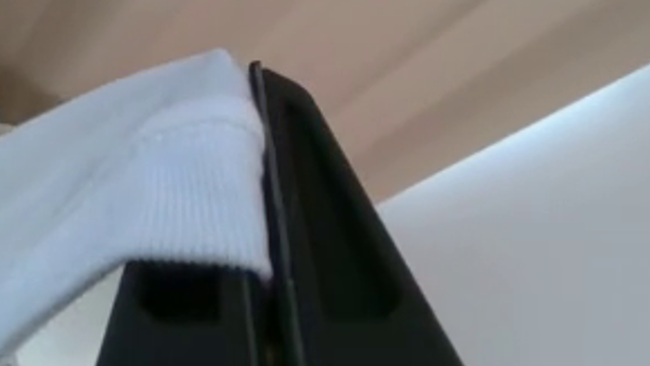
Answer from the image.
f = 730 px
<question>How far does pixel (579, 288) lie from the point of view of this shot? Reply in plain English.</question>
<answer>Roughly 1.081 m from the viewpoint.</answer>
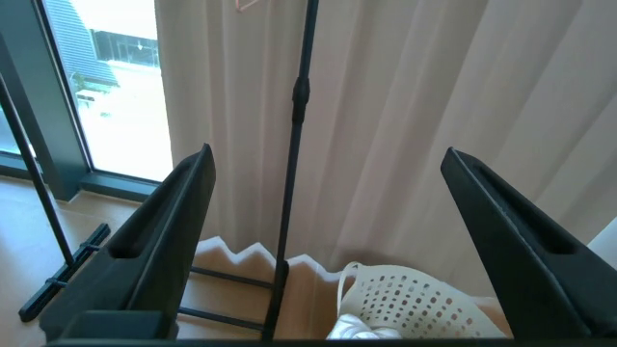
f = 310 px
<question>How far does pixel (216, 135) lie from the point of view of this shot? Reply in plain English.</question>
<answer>Roughly 1.048 m from the viewpoint.</answer>
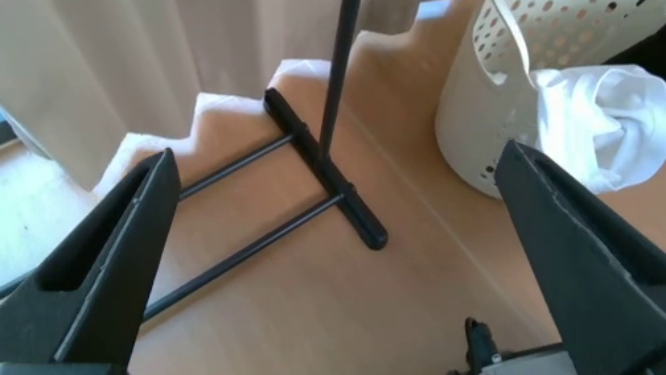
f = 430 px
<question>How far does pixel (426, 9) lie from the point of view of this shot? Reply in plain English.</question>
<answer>Roughly 1.200 m from the viewpoint.</answer>
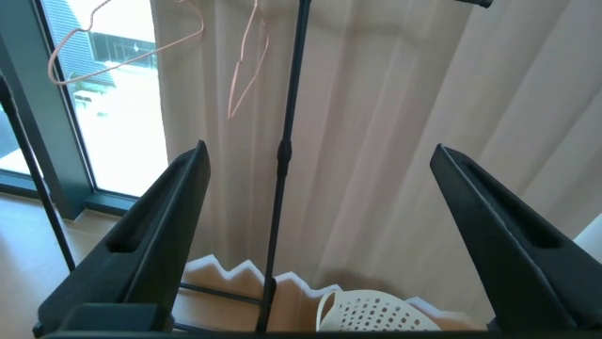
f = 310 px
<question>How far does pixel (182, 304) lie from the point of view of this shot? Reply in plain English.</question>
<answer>Roughly 1.240 m from the viewpoint.</answer>
